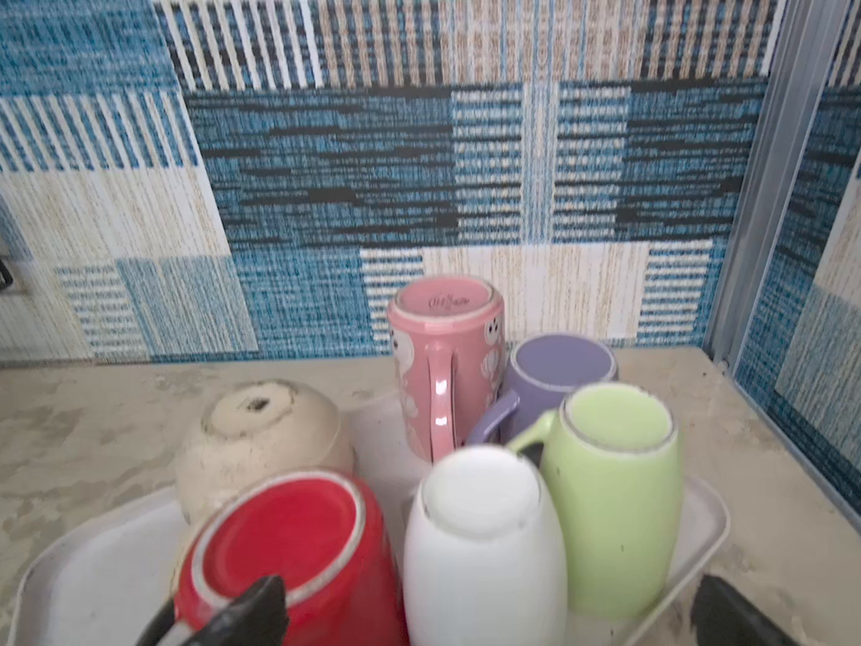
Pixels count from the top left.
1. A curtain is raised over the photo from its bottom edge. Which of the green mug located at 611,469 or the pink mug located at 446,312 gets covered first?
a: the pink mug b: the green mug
b
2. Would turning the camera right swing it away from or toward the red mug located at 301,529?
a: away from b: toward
a
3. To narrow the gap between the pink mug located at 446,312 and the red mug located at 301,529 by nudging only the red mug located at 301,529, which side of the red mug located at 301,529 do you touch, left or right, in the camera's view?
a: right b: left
b
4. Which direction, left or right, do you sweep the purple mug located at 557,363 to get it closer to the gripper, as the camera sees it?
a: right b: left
b
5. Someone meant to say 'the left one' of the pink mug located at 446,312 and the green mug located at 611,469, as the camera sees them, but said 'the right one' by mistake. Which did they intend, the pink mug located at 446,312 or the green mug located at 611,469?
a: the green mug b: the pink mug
b
